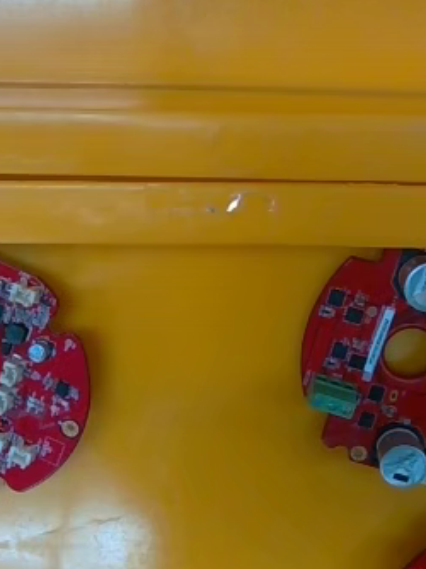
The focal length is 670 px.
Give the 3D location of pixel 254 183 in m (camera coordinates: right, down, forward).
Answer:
(0.010, -0.024, 0.160)

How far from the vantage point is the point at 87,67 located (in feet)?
0.697

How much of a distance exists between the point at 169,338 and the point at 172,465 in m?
0.052

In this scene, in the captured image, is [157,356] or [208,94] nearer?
[208,94]

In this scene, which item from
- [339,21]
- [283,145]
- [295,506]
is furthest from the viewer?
[295,506]

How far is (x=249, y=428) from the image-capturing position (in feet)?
0.813

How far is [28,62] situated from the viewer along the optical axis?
21.1 centimetres

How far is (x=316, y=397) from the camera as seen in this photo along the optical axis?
0.228 m

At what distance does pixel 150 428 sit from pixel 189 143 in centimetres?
12.6

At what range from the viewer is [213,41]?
0.212 m

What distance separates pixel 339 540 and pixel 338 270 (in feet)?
0.367

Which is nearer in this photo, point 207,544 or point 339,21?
point 339,21

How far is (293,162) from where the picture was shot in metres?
0.159

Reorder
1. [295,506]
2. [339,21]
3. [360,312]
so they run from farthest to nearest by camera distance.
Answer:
[295,506] → [360,312] → [339,21]

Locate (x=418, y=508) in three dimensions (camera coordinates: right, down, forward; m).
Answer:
(0.081, 0.088, 0.260)

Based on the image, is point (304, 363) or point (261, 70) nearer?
point (261, 70)

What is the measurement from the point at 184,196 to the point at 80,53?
0.080 metres

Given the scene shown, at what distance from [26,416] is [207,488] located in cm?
7.5

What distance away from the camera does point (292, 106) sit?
205 millimetres

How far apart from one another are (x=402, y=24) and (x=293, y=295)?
9.2cm

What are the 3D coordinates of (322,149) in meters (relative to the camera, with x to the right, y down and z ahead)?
(0.025, -0.031, 0.158)

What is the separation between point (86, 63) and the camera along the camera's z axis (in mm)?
212

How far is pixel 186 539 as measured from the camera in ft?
0.856
